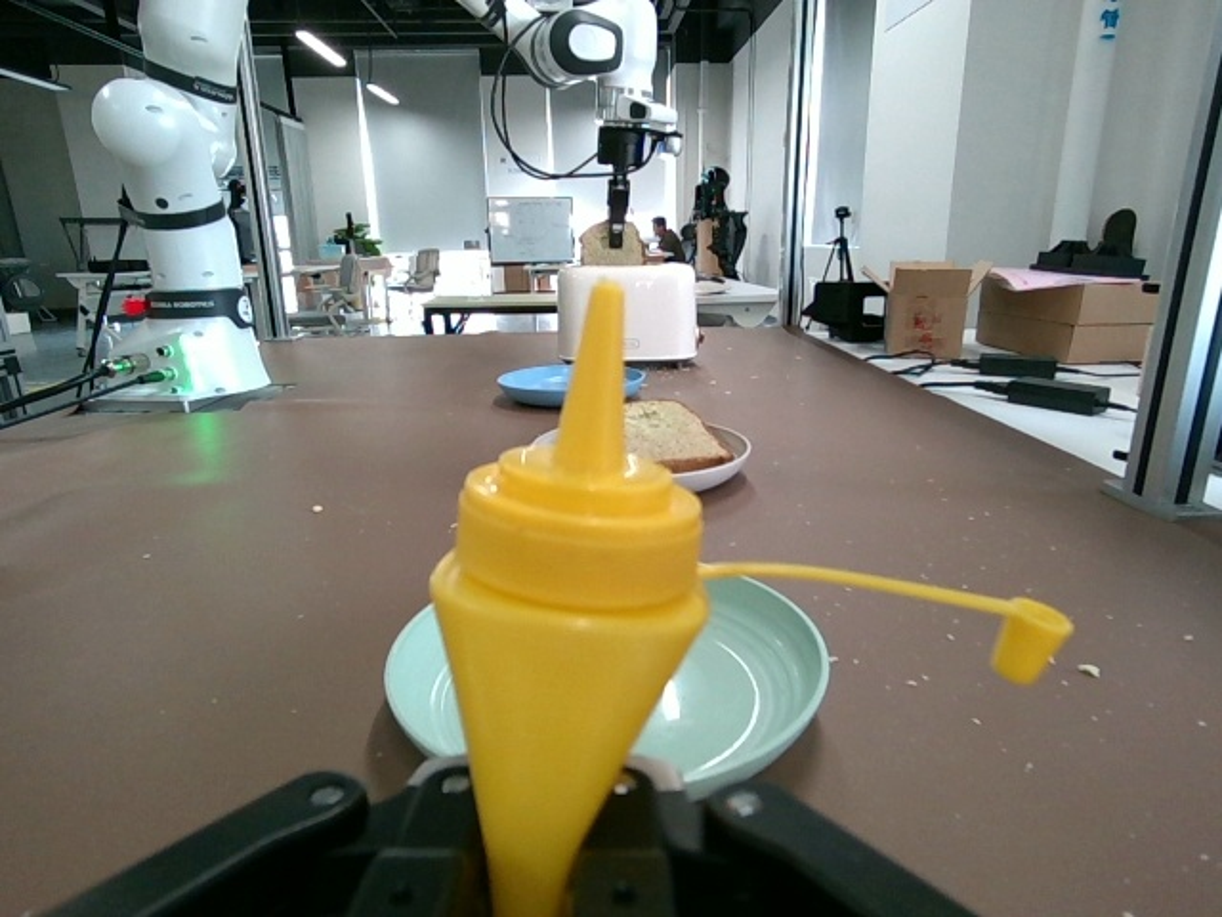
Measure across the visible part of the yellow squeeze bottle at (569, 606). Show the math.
Physical size ≈ 3.7 cm
Endpoints: (453, 550), (680, 660)
Size in pixels = √((680 - 453)² + (660 - 550)²) = 252 px
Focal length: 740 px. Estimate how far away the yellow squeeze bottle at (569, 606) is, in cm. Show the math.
Depth = focal length × physical size / size in pixels = 740 × 3.7 / 252 = 10.9 cm
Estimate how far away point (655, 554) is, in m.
0.105
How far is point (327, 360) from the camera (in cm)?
136.5
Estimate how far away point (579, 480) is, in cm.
10.8
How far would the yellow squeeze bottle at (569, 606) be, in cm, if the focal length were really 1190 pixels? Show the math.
Depth = focal length × physical size / size in pixels = 1190 × 3.7 / 252 = 17.5 cm
